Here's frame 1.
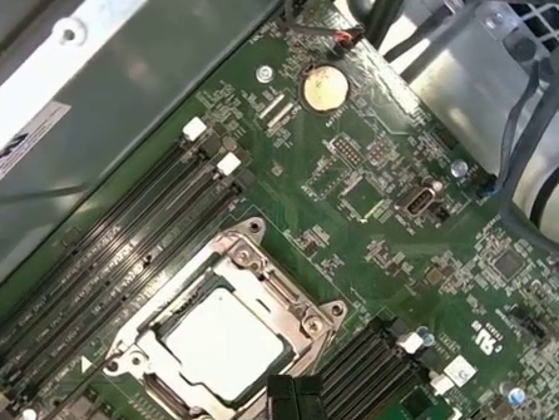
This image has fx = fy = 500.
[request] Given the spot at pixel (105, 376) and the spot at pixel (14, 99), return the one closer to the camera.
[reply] The spot at pixel (14, 99).
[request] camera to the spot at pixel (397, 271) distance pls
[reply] 0.239 m.
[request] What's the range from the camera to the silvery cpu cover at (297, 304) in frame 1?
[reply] 0.230 m.
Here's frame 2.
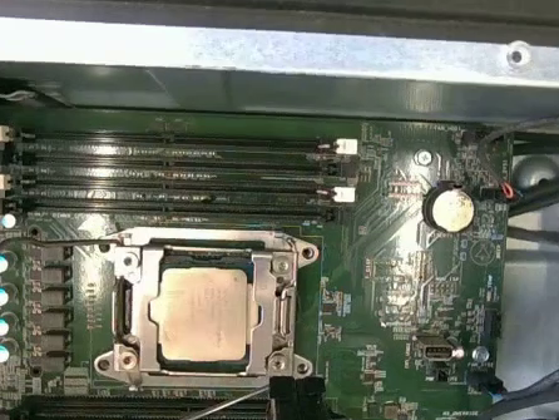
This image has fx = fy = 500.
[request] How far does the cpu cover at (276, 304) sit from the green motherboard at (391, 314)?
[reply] 0.057 m.
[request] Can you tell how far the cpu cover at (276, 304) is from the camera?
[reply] 0.229 m.
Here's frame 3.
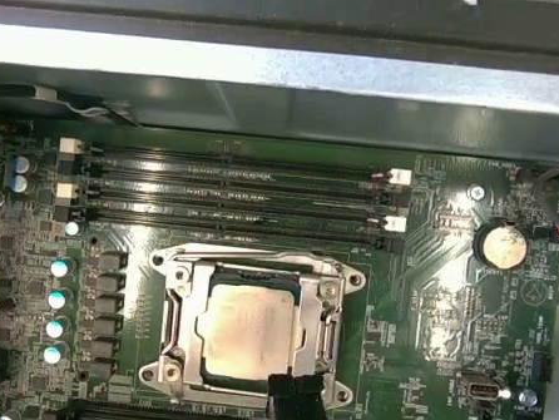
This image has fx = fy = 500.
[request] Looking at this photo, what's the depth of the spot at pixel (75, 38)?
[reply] 0.086 m.
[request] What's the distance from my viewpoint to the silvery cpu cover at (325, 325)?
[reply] 0.232 m.
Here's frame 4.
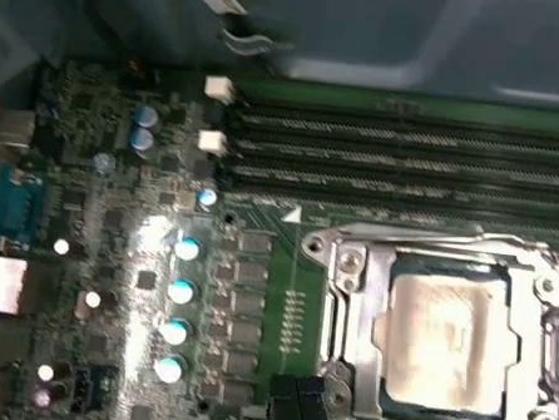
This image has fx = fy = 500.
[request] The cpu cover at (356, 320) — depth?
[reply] 0.172 m.
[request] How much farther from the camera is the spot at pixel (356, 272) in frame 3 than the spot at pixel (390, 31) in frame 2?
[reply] 0.155 m.
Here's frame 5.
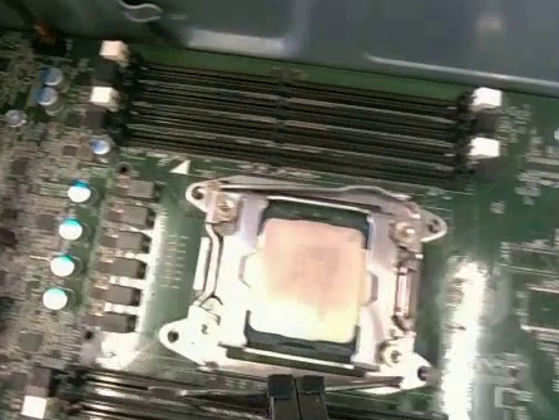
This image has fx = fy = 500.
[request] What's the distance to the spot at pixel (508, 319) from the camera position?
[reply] 0.192 m.
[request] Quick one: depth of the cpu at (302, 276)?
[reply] 0.185 m.
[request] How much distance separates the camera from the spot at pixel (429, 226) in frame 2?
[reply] 0.238 m.
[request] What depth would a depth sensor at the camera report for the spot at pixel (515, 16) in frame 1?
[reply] 0.238 m.
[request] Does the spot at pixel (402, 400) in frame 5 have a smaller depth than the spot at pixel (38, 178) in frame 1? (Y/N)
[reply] N.
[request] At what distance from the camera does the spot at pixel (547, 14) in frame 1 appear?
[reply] 0.222 m.
